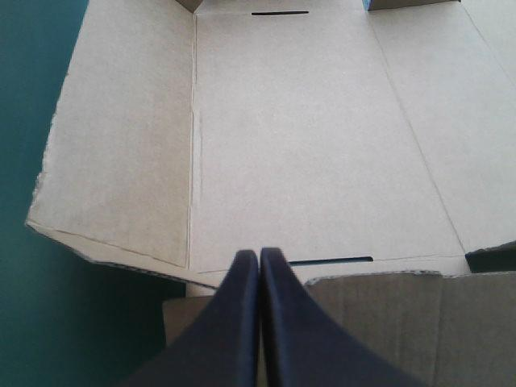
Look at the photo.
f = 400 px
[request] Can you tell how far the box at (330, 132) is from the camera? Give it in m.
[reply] 0.327 metres
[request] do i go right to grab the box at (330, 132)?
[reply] yes
